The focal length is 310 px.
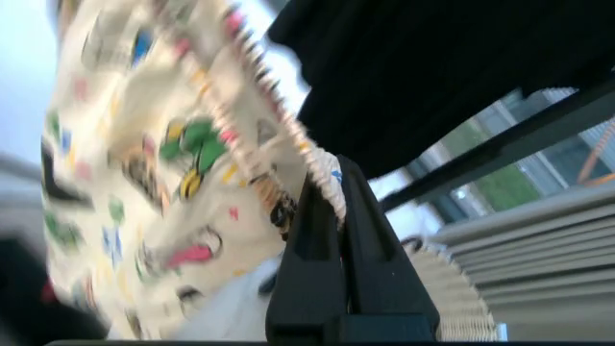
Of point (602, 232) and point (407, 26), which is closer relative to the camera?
point (407, 26)

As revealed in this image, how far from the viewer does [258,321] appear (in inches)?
36.93

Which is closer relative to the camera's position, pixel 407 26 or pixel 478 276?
pixel 407 26

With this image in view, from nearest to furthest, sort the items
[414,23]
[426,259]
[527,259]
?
[414,23]
[426,259]
[527,259]

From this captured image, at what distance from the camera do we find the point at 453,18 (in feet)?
1.762

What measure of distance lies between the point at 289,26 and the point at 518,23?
0.410 m

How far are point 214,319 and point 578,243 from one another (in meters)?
1.223

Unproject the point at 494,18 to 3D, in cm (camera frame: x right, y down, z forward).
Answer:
(32.8, -26.4, 53.4)

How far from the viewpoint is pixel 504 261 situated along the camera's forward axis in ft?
4.047

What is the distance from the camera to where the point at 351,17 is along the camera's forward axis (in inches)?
21.36

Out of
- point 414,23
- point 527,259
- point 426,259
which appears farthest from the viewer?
point 527,259

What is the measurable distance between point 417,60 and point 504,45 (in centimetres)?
15.8

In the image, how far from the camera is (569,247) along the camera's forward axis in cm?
106.7

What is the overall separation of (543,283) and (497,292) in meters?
0.187

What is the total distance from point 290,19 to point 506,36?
399 millimetres

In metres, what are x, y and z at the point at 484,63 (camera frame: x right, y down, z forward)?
(0.355, -0.212, 0.611)

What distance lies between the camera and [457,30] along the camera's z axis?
554mm

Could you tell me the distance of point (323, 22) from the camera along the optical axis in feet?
1.899

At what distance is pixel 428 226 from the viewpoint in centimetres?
149.6

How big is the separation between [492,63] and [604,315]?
1094mm

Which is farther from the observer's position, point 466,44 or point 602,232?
point 602,232

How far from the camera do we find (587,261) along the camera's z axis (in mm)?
1042

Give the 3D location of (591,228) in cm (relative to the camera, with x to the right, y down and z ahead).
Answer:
(94.9, 19.4, 101.5)
